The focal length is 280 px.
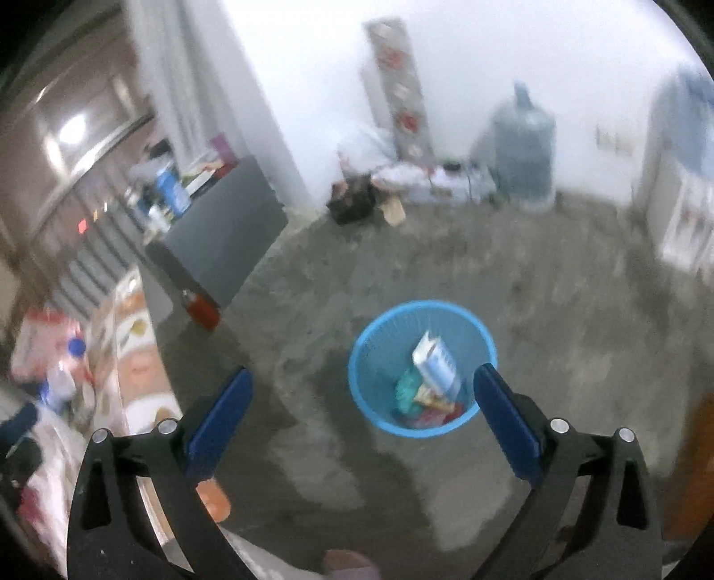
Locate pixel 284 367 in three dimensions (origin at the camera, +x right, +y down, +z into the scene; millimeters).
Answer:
(-231, 224, 766)

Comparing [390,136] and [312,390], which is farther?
[390,136]

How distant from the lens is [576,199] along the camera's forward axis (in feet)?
2.884

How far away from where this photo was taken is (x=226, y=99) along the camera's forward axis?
3.106 feet

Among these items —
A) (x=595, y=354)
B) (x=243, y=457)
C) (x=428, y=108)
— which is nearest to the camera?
(x=595, y=354)

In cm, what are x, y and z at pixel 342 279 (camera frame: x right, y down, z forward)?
(-7.2, -4.0, 93.8)

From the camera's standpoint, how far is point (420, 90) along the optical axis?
0.928 metres

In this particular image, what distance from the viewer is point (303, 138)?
1046 millimetres

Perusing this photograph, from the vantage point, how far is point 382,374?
55.7 cm

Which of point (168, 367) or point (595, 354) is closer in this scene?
point (595, 354)

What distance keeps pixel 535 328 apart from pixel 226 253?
3.600 feet

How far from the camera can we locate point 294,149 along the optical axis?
1.037m

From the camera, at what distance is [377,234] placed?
1.045 m

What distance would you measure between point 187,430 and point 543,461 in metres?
0.104

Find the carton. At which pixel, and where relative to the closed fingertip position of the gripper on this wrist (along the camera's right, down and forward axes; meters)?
(436, 365), offset (0.146, 0.112, 0.398)

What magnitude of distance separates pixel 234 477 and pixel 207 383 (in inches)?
13.84

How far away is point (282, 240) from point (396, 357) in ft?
2.824

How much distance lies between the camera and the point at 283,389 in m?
0.716
